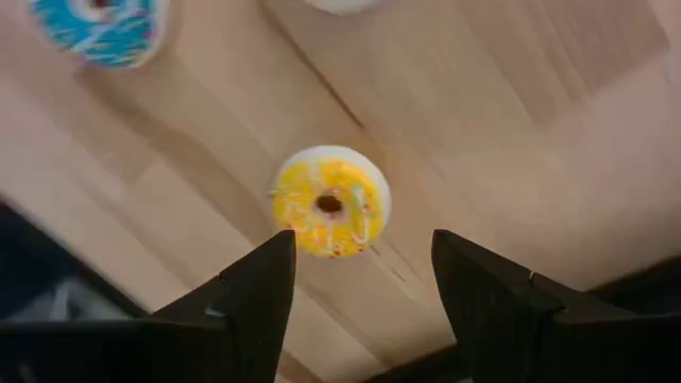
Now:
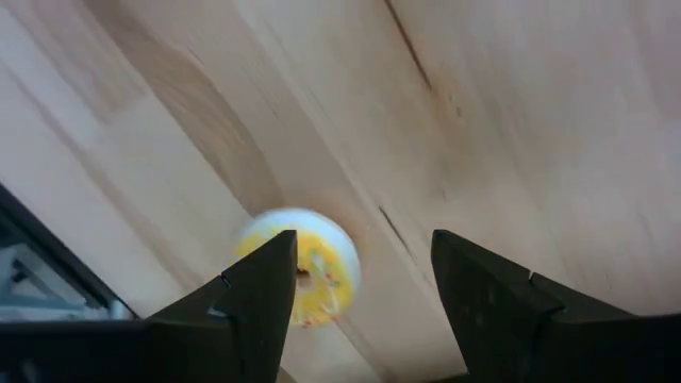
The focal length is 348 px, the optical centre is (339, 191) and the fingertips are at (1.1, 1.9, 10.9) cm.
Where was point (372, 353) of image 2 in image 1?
[372, 342]
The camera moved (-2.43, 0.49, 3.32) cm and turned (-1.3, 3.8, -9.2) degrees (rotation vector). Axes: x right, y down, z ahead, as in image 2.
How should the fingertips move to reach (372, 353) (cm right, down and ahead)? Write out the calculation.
In image 1: (372, 342)
Lens distortion: small
Corrected for the turn = (372, 342) rotated by (1.3, -3.8, 9.2) degrees = (325, 334)
Parallax in x = 325 - 372 = -47 px
Pixels from centre = 325 - 339 = -14 px
Depth = (focal length * move right - pixels from centre * move ahead) / parallax = (348 * (-2.43) - (-14) * 3.32) / (-47) = (-845.64 - (-46.48)) / (-47) = -799.16 / (-47) = 17.0 cm
Right of the camera = (x - centre x) * depth / focal length = (372 - 339) * 17.0 / 348 = 1.6 cm
Down from the camera = (y - centre y) * depth / focal length = (353 - 191) * 17.0 / 348 = 7.9 cm
Offset = (right, down, depth) - fingertips = (1.6, 7.9, 17.0) - (1.1, 1.9, 10.9) = (0.5, 6.0, 6.1) cm
Between the fingers? no
